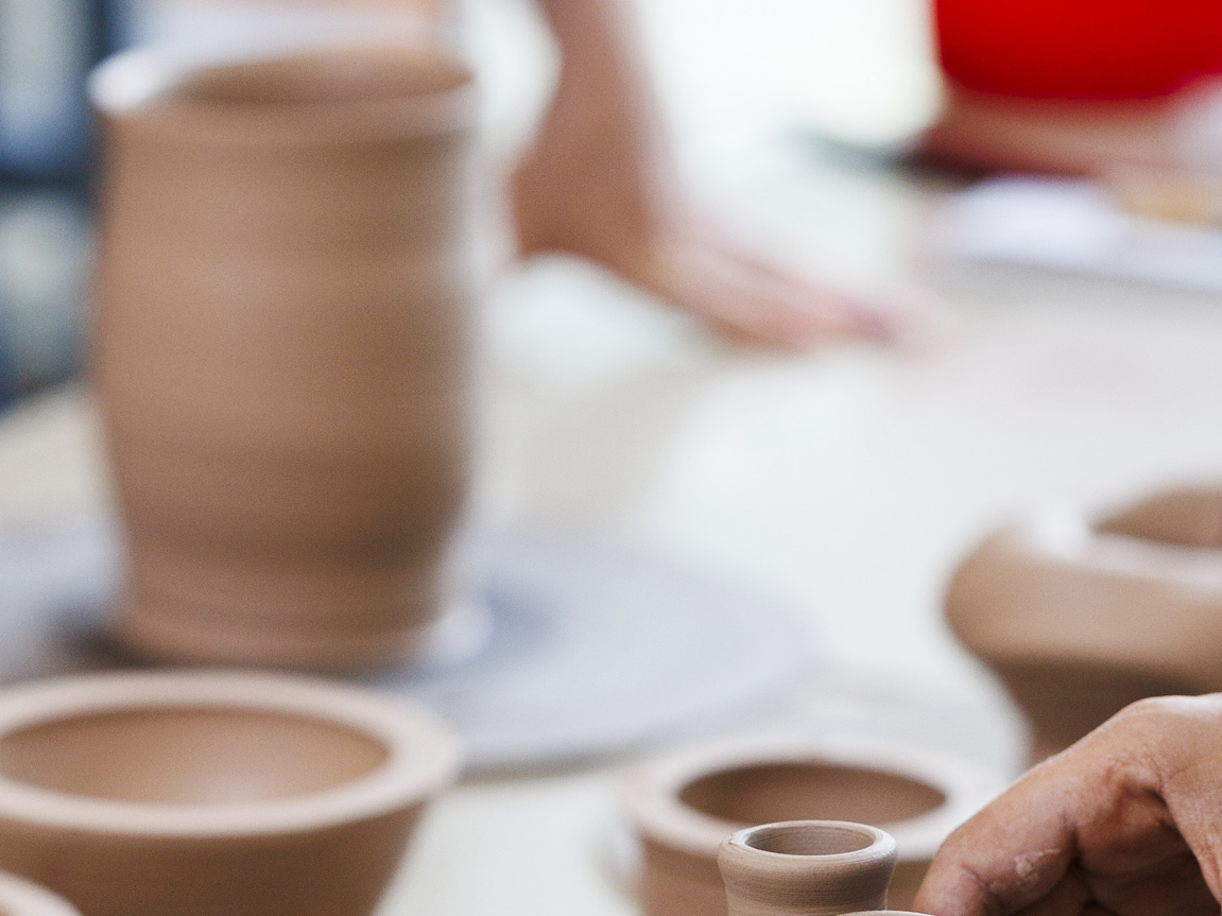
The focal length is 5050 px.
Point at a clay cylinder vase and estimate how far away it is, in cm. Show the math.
Pixel: (286, 350)
Endpoints: (280, 663), (296, 58)
Apparent size = sqrt((296 - 280)^2 + (663 - 58)^2) = 605 px
Physical size: about 19.7 cm
Depth = focal length * physical size / apparent size = 5050 * 19.7 / 605 = 164.4 cm
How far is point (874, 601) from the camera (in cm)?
177.0
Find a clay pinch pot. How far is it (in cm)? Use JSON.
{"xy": [183, 823], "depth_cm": 137.7}
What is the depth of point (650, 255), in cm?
201.0
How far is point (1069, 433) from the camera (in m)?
1.923
